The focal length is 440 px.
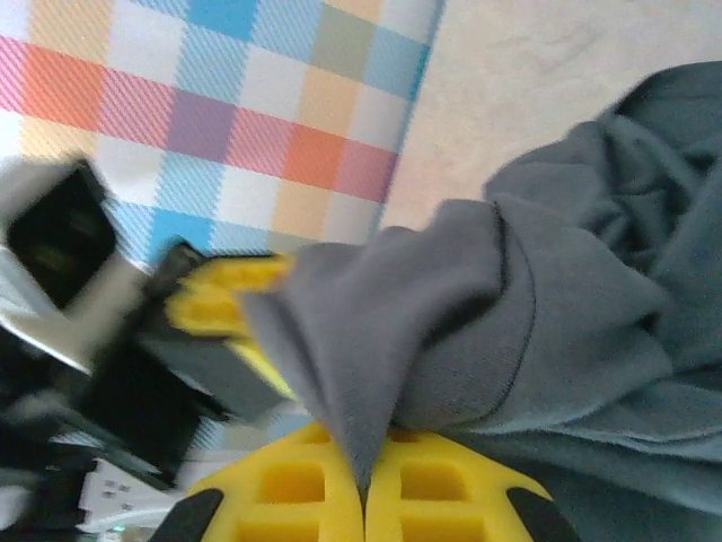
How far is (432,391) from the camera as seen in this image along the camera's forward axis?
3.20 inches

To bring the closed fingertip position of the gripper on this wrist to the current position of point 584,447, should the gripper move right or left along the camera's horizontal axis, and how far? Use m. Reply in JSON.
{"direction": "right", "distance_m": 0.057}

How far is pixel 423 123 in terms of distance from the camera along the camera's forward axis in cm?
63.4

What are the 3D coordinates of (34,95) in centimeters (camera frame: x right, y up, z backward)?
(-41.3, 22.7, -56.4)

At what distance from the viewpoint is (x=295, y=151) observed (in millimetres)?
692

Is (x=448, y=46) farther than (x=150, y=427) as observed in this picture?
Yes

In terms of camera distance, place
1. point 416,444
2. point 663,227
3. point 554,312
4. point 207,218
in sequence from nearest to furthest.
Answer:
point 416,444 < point 554,312 < point 663,227 < point 207,218

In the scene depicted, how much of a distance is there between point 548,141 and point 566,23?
0.112 m

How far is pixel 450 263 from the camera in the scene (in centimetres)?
10.5

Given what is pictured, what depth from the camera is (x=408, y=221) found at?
24.58 inches

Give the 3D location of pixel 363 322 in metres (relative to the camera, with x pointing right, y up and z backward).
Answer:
(0.002, -0.010, -0.089)

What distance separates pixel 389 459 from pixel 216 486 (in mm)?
27

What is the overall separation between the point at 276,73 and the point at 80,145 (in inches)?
11.37

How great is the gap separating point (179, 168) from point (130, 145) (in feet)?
0.232

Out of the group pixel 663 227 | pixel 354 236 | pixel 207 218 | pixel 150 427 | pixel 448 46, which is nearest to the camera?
pixel 150 427

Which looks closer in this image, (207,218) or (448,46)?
(448,46)

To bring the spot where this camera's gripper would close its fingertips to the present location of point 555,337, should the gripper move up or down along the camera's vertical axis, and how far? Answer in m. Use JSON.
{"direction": "up", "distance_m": 0.021}

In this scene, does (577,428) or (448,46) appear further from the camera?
(448,46)

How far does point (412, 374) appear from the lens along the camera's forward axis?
8.1 centimetres

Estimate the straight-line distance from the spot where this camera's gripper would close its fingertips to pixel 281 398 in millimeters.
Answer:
78

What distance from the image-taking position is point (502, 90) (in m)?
0.477

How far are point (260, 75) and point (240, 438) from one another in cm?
62.4

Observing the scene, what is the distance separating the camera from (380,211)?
0.771 meters

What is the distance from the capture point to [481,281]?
9.5cm

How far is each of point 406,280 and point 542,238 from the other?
40 mm

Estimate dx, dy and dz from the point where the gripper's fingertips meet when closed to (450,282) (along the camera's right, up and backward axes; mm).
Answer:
(19, 33, -3)

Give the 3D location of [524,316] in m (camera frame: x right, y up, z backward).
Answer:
(0.036, -0.009, -0.094)
